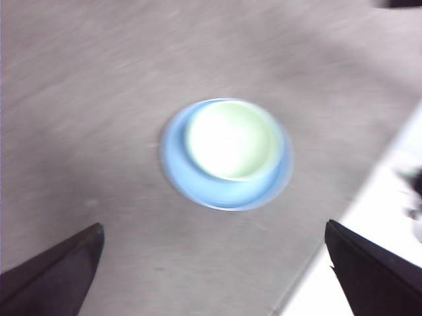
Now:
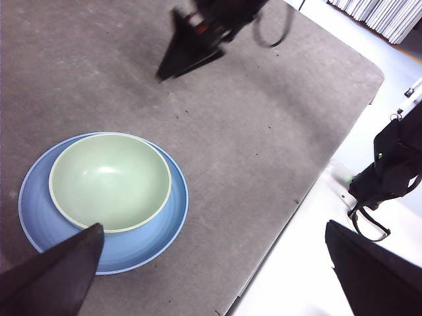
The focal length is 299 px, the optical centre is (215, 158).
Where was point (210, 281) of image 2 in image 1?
[267, 282]
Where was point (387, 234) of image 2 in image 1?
out of view
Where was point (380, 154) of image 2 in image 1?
out of view
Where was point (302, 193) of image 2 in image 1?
[360, 191]
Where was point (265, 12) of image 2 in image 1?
out of view
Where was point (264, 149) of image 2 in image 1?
[320, 145]
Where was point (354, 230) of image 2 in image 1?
[415, 229]
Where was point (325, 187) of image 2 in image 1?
[386, 183]
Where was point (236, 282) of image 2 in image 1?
[291, 283]
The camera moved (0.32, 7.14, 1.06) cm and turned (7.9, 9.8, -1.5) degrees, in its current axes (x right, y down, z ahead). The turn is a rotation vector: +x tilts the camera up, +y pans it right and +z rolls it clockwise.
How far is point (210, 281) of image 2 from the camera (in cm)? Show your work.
Same point in image 1: (267, 282)
Lens distortion: small
Without the rotation = (267, 282) rotated by (-7.9, -9.8, 1.5) degrees = (213, 332)
Disparity in y = 332 − 281 = 51 px
Pixels from centre = 332 − 158 = 174 px
Depth = (focal length × move down − pixels from centre × move ahead) / disparity = (299 × 7.14 − 174 × 1.06) / 51 = (2134.86 − 184.44) / 51 = 1950.42 / 51 = 38.2 cm
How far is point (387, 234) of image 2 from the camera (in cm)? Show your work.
Same point in image 1: out of view, so can't triangulate
Depth by eye ≈ 51.6 cm
